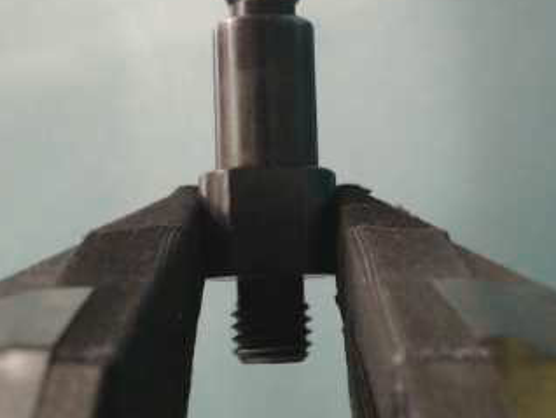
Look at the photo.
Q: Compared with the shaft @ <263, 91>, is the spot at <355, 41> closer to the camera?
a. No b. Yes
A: a
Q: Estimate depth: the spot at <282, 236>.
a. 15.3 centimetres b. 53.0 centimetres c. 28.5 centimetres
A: a
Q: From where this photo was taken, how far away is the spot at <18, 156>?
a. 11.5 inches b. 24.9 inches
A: a
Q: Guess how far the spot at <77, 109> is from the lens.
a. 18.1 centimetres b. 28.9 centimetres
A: b
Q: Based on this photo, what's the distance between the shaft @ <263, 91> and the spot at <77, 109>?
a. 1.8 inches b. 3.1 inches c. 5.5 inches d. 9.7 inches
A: c
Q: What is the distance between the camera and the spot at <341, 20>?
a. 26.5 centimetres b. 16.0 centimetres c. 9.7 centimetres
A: a
